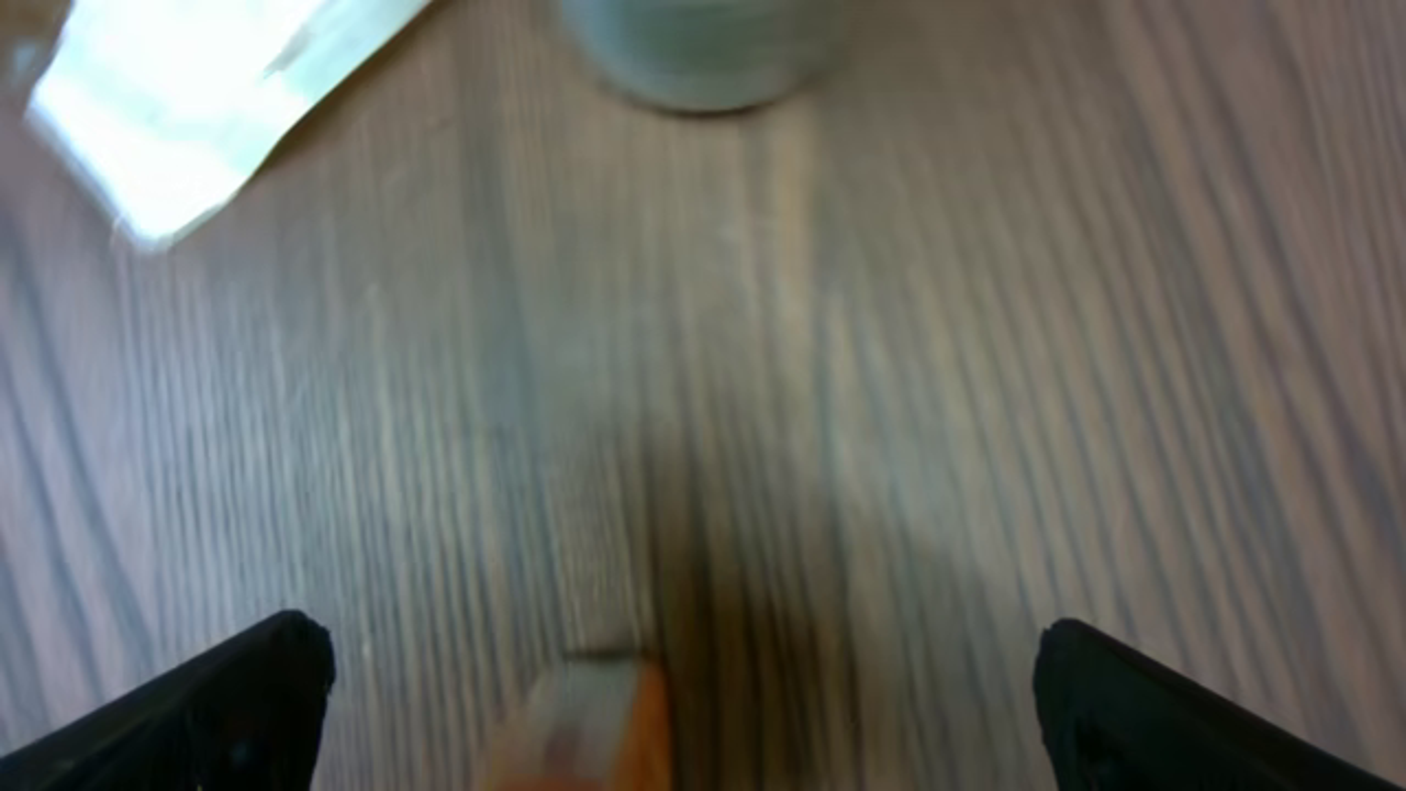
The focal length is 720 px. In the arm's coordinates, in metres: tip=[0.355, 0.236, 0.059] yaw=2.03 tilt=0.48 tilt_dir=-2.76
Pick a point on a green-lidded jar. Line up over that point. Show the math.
Green-lidded jar: pixel (699, 56)
Spot straight below the gripper: (686, 562)
Error right in the image: about 0.001 m
Error up in the image: about 0.101 m
Image right, in the arm's axes = (cos(yaw), sin(yaw)) = (cos(2.03), sin(2.03)) = (-0.443, 0.896)
Image up, in the arm's axes = (-sin(yaw), cos(yaw)) = (-0.896, -0.443)
Move = error right * image right + error up * image up = 0.001 * (-0.443, 0.896) + 0.101 * (-0.896, -0.443) = (-0.091, -0.044) m
Goal = tip + move = (0.355, 0.236) + (-0.091, -0.044) = (0.264, 0.192) m
Distance to move = sqrt((-0.091)^2 + (-0.044)^2) = 0.101 m
Already lined up (within 0.02 m)? 0.101 >= 0.02, so no
